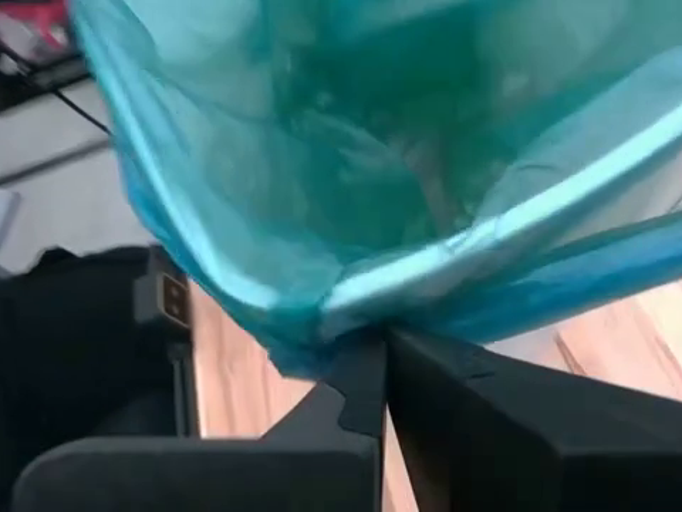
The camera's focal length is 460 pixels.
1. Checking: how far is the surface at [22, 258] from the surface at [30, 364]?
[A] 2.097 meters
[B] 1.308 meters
B
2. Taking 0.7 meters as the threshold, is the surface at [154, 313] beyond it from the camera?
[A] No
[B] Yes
A
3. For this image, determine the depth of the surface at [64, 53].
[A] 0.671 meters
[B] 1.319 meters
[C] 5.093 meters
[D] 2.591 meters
A
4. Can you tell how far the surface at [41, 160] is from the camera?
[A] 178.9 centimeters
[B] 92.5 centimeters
A
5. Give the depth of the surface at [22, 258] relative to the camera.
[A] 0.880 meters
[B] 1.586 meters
B
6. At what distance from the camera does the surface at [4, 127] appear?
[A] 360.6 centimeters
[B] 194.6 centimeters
B
